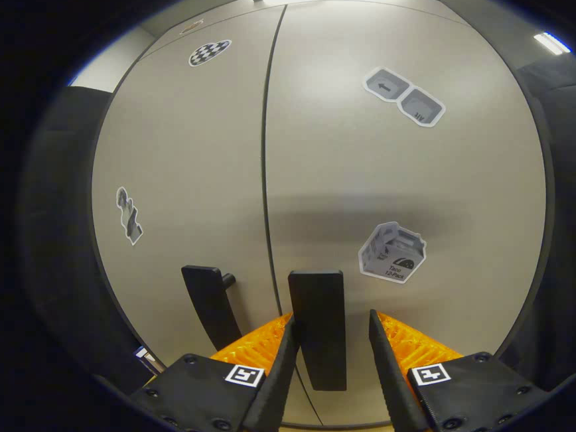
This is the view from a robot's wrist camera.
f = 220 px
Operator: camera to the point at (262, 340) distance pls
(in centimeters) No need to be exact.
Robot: 10
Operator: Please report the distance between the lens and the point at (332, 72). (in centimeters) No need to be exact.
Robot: 12
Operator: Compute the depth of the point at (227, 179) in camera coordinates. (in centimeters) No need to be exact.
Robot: 15
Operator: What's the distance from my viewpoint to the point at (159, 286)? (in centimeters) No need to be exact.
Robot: 18
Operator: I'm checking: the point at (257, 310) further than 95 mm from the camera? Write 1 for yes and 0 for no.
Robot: 1
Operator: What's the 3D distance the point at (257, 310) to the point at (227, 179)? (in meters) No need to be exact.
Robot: 0.11
